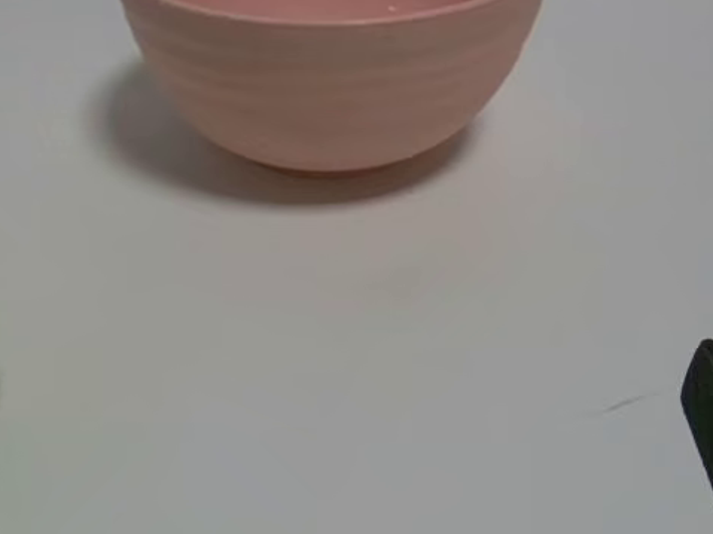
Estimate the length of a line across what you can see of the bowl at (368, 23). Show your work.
True span ≈ 12.8 cm
Opposite edges: (128, 23), (533, 23)
Span in the image = 533 − 128 = 405 px
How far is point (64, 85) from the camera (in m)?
0.421
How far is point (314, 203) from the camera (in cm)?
34.2
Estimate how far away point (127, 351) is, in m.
0.288
